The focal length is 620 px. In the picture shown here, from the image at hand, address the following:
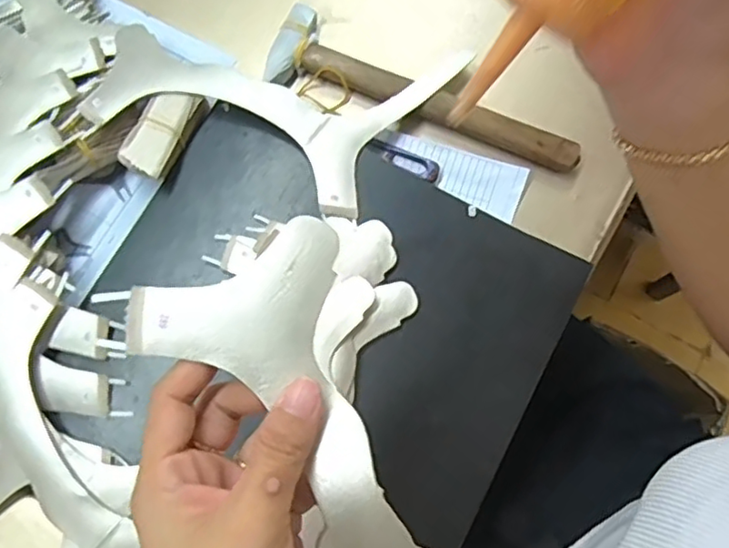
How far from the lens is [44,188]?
1.405 ft

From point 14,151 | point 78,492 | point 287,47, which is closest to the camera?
point 78,492

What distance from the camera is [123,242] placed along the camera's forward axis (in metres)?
0.459

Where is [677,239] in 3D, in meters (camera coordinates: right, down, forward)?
(0.155, -0.017, 0.306)

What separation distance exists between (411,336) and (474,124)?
6.73 inches

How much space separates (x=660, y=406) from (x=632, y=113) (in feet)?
1.280

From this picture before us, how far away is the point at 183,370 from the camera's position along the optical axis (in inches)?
9.70

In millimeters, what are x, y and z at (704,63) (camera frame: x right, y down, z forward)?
(122, -76, 223)

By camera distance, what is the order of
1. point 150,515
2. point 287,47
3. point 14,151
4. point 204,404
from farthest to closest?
point 287,47 > point 14,151 > point 204,404 > point 150,515

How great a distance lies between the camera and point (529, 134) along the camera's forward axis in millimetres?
468

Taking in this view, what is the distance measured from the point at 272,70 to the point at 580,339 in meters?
0.388

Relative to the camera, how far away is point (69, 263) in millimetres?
461

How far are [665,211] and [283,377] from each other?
0.638 ft

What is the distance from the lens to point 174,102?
451mm

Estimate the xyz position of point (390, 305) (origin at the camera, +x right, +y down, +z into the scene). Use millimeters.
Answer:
(18, 22, 426)

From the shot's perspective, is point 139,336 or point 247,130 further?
point 247,130

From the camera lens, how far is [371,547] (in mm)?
241

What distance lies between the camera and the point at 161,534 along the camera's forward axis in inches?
8.77

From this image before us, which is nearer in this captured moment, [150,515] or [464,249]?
[150,515]

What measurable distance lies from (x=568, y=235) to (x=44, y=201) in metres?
0.384

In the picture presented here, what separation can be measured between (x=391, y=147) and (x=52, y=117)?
0.250 metres

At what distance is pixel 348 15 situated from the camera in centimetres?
52.1

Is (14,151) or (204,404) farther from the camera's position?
(14,151)
